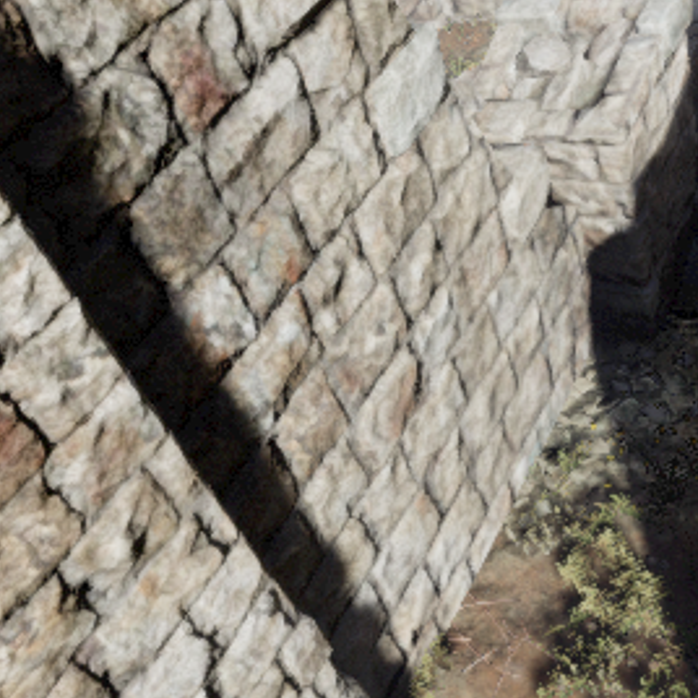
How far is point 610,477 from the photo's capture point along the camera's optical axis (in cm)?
642

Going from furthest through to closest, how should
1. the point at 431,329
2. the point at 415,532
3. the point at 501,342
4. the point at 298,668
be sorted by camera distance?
the point at 501,342
the point at 415,532
the point at 431,329
the point at 298,668

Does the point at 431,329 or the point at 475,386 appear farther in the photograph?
the point at 475,386

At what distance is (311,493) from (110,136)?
2.23m

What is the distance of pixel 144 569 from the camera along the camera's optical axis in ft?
9.54

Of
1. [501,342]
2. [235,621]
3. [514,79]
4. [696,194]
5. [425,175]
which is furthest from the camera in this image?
[696,194]

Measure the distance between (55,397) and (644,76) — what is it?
4834 mm

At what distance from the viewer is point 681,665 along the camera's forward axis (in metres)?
5.49

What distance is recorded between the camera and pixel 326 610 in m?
4.74

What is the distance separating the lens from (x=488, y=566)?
6.26 meters

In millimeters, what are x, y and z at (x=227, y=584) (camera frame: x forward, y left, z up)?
(3310, 488, -877)

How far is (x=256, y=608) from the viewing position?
11.5ft

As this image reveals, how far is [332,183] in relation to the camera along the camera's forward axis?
3.92 meters

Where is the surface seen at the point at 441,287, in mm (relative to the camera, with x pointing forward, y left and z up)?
(4986, -501, 384)

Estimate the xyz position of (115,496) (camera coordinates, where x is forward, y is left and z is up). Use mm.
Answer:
(2712, 770, -467)

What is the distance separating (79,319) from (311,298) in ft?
5.60

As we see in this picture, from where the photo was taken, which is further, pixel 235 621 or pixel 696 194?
pixel 696 194

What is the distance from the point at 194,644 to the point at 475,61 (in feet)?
31.4

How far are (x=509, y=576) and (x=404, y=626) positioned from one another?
38.6 inches

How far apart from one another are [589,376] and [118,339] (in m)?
4.78

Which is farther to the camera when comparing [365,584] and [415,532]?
[415,532]

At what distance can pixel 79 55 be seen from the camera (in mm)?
2608

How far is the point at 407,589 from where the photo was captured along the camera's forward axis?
17.9ft
